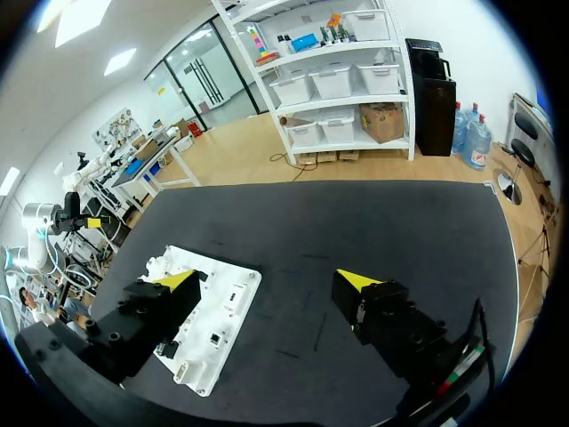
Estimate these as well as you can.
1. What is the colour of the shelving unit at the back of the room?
The shelving unit is white.
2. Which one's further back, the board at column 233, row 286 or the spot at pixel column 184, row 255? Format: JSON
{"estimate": "spot at pixel column 184, row 255"}
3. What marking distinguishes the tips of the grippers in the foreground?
Bright yellow patches.
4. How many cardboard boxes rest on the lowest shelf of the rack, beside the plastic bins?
One large cardboard box.
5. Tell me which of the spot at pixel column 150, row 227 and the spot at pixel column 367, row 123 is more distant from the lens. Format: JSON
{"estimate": "spot at pixel column 367, row 123"}
